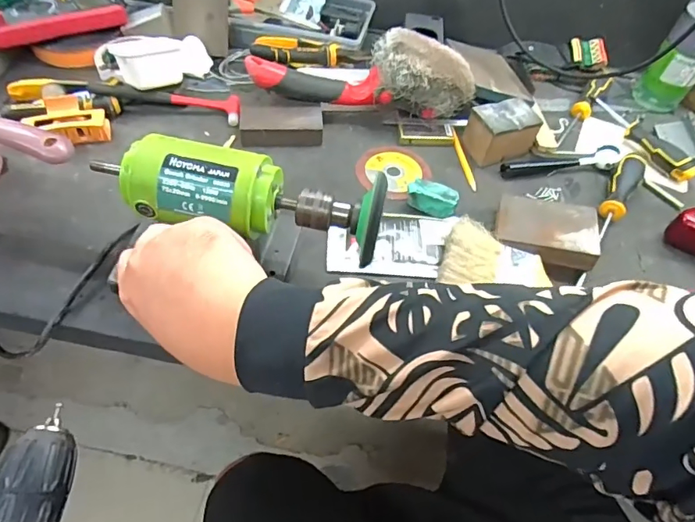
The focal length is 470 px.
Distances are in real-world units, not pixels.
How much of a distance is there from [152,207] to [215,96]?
0.285 m

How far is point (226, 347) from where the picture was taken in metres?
0.263

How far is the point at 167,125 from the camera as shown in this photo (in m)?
0.592

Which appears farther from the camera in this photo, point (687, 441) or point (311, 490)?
point (311, 490)

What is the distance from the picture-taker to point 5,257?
17.69 inches

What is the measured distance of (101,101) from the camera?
1.876 feet

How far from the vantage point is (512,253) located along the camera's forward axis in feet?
1.538

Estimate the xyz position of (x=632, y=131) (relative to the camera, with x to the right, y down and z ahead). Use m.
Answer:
(0.375, -0.170, 0.619)

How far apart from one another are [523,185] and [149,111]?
476 millimetres

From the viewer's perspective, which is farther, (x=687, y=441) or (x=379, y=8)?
(x=379, y=8)

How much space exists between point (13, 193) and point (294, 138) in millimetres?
308

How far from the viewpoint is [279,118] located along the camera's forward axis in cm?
57.0

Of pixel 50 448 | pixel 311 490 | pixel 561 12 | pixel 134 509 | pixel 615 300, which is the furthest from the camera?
pixel 134 509

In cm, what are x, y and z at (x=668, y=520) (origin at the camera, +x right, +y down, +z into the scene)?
(13.3, 10.7, 19.5)

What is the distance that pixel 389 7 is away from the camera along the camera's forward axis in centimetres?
71.4

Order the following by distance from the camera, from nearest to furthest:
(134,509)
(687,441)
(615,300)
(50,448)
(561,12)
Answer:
(687,441)
(615,300)
(50,448)
(561,12)
(134,509)

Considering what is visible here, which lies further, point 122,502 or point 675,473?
point 122,502

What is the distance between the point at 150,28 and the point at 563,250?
0.615 metres

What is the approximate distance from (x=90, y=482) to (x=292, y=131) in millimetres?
911

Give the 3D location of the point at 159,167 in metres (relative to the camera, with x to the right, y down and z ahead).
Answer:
(-0.148, -0.073, 0.370)

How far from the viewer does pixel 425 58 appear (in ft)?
1.798

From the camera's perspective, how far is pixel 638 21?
2.239ft

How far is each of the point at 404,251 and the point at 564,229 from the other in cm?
16.9
